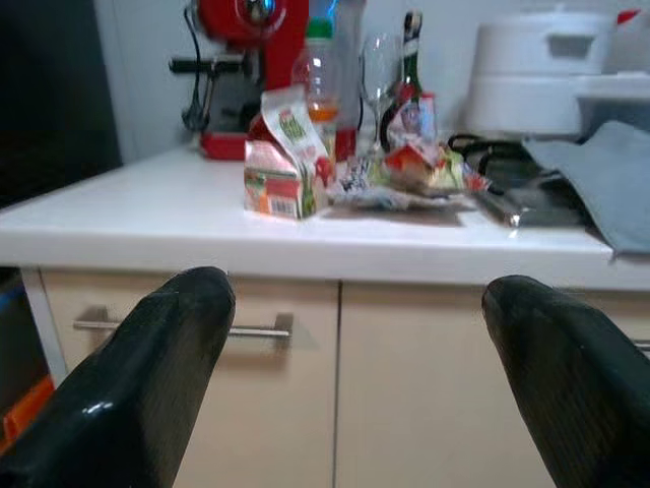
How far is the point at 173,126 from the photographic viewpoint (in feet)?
2.815

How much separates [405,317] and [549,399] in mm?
292

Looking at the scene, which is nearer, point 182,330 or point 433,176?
point 182,330

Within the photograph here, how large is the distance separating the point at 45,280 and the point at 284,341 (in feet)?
0.735

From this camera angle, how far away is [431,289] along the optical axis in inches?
13.75

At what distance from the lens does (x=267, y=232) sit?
1.120 feet

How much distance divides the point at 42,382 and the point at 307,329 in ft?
0.967

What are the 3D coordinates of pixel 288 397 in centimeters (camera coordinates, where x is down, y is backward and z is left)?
(15.2, -40.5, 3.9)

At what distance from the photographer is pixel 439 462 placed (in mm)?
428

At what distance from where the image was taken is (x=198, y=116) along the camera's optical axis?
0.693 metres

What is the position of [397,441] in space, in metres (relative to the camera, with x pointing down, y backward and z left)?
(0.204, -0.421, -0.071)

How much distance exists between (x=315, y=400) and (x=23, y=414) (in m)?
0.285

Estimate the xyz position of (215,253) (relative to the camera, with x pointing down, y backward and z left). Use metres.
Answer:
(0.009, -0.338, 0.092)

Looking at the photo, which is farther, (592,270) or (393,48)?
(393,48)

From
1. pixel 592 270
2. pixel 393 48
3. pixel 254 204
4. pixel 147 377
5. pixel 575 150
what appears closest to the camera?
pixel 147 377

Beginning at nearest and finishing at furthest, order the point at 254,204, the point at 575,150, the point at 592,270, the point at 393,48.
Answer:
the point at 592,270, the point at 254,204, the point at 575,150, the point at 393,48

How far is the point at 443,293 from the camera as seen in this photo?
35.1 cm

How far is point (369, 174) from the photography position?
1.248 feet

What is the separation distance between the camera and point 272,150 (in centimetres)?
35.0

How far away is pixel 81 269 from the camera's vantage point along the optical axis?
363mm

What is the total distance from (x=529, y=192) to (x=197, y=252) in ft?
1.023

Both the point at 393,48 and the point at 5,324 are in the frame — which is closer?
the point at 5,324

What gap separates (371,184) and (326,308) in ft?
0.381
